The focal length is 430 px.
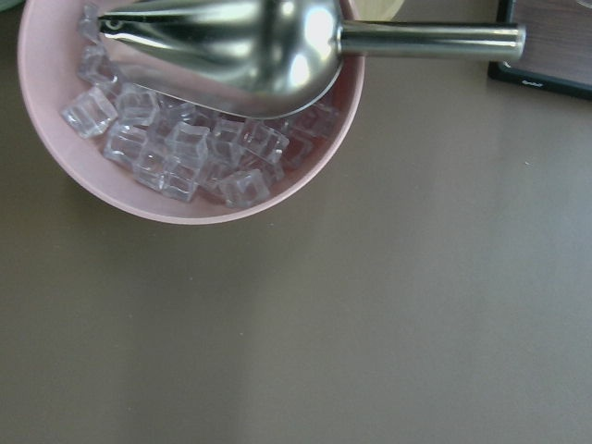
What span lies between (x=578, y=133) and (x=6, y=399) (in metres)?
0.504

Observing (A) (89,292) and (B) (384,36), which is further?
(A) (89,292)

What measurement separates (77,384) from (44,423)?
3.8cm

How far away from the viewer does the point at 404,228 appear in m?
0.345

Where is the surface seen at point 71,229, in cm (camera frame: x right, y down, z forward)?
(-17.6, 0.7, 33.4)

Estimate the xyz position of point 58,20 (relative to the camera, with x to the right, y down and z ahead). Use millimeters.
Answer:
(-147, -124, 263)

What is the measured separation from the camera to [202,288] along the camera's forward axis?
336mm

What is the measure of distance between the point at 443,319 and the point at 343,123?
18.5cm

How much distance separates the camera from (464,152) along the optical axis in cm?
35.1

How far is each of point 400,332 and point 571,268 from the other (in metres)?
0.150

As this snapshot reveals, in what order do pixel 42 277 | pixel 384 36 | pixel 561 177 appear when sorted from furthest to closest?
1. pixel 561 177
2. pixel 42 277
3. pixel 384 36

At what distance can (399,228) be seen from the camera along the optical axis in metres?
0.345

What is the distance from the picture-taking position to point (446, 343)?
0.340 meters

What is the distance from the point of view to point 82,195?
336 mm

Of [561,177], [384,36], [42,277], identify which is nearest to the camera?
[384,36]

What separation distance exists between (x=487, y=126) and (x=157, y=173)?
0.265 m

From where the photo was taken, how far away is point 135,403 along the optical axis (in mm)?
328

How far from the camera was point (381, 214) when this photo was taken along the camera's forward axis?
1.133ft

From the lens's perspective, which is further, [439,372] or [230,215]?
[439,372]

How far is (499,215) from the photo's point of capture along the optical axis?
34.9 centimetres

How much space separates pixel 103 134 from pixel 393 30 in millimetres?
195

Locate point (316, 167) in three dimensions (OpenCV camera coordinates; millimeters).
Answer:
(12, -31, 251)
